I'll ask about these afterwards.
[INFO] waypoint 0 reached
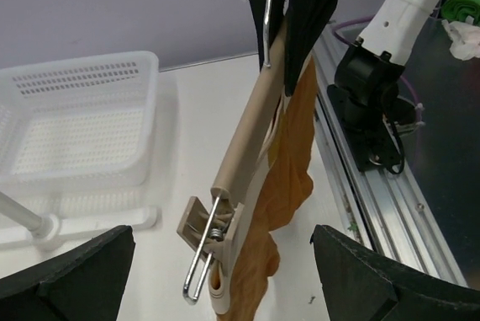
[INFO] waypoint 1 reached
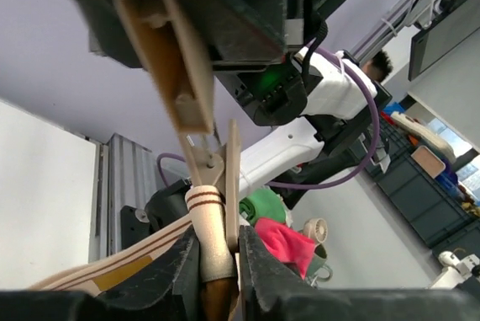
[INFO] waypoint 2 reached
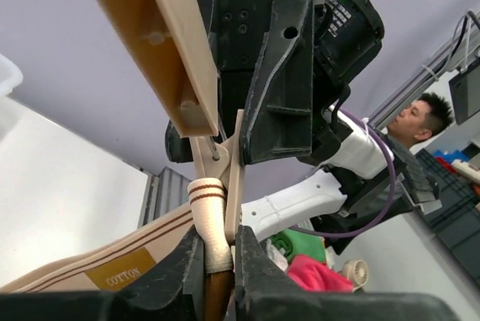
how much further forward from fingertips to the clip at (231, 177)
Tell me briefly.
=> 16 mm ahead.
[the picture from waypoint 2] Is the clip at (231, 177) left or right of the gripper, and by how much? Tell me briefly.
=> 4 mm right or so.
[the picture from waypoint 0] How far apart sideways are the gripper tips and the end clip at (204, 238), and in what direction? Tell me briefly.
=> Close to 9 mm left.
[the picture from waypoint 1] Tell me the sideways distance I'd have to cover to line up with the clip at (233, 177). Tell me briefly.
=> Something like 5 mm right.
